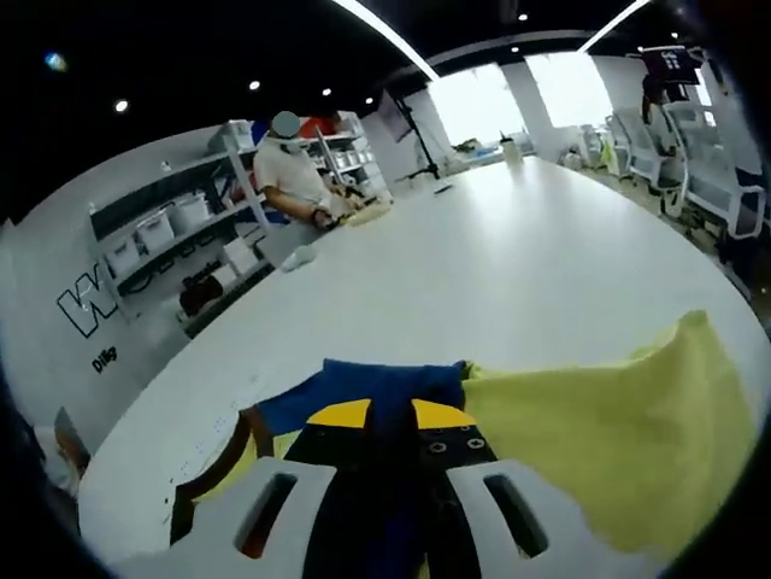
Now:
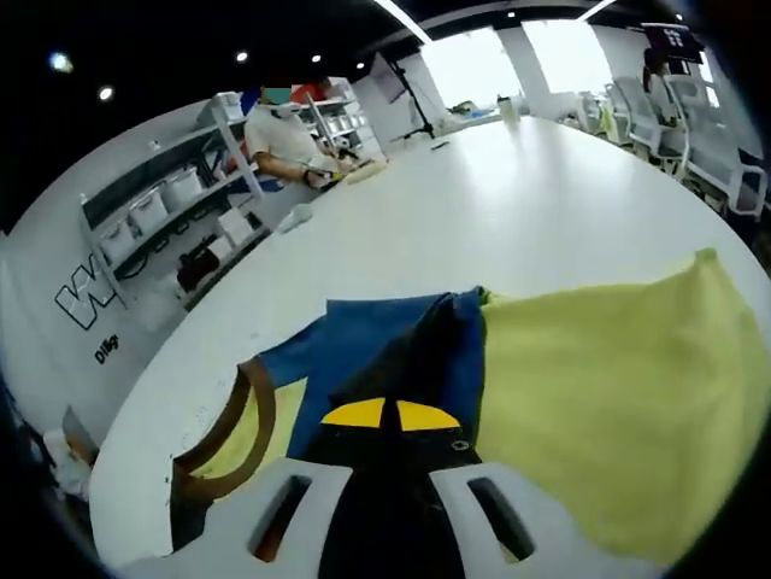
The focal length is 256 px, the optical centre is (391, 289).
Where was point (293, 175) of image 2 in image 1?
[300, 213]
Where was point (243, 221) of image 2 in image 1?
[248, 251]
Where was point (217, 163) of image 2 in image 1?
[225, 190]
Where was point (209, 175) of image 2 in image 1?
[217, 201]
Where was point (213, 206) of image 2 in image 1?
[220, 234]
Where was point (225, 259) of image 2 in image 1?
[229, 287]
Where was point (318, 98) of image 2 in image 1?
[327, 132]
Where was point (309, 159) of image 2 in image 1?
[318, 199]
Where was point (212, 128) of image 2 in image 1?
[222, 155]
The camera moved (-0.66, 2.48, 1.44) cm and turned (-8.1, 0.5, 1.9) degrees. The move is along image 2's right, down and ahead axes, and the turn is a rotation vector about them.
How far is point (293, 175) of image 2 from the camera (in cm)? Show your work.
In image 1: (300, 213)
Lens distortion: too large to triangulate
Depth by eye ~ 115.7 cm
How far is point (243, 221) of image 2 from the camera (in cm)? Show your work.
In image 1: (248, 251)
Lens distortion: too large to triangulate
Depth by eye ~ 195.4 cm
